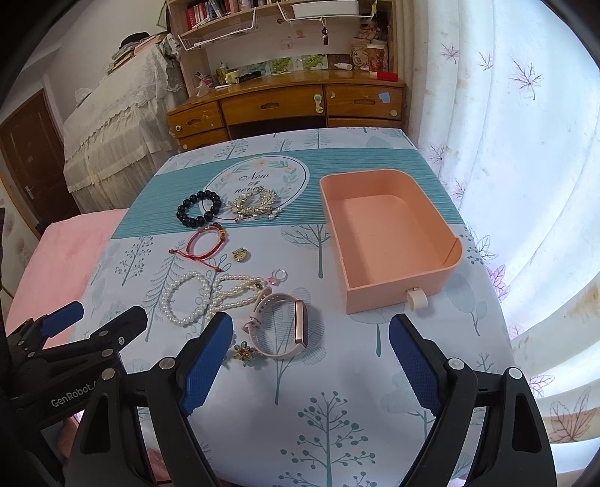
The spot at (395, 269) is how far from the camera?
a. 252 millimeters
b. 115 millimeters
a.

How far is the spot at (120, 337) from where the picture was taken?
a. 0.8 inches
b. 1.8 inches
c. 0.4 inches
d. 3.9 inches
d.

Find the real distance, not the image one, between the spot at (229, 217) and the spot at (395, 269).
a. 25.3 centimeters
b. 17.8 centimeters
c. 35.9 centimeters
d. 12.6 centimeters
a.

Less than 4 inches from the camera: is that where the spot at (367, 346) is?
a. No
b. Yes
a.

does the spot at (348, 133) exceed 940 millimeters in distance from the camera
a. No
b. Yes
a.

